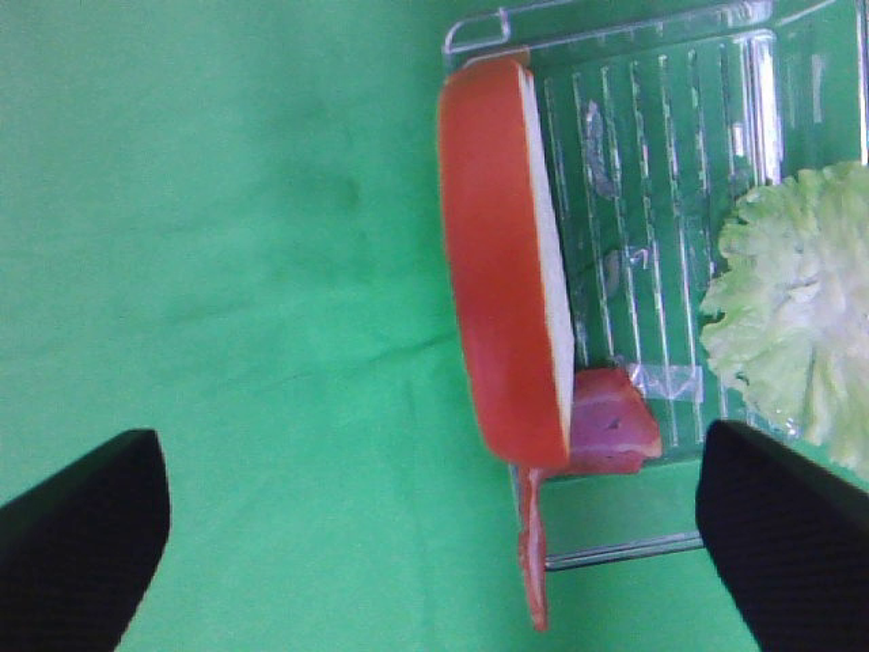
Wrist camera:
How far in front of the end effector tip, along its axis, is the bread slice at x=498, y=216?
38 millimetres
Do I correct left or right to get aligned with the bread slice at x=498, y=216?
Right
